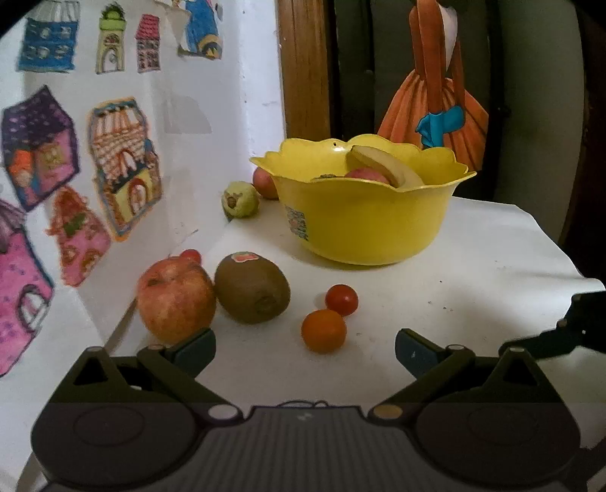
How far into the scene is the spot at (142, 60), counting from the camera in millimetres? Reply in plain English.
I'd estimate 168 mm.

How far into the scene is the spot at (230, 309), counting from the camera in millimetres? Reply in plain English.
I'd estimate 202 mm.

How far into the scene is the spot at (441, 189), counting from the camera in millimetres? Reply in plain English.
I'd estimate 195 mm.

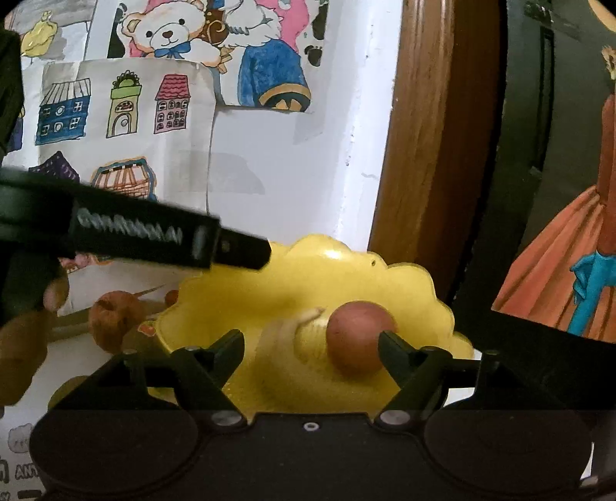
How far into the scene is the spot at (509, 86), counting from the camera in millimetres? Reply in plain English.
I'd estimate 365 mm.

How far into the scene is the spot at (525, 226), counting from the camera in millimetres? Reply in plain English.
I'd estimate 462 mm.

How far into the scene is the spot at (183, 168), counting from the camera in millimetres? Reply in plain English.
I'd estimate 280 mm.

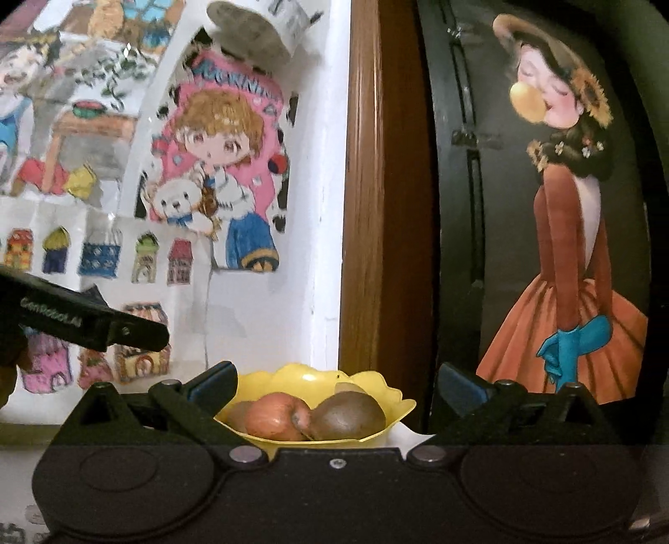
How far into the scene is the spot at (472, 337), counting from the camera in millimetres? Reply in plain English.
I'd estimate 668 mm.

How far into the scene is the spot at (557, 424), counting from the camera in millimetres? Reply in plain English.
I'd estimate 57 mm.

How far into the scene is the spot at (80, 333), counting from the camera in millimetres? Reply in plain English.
I'd estimate 121 mm.

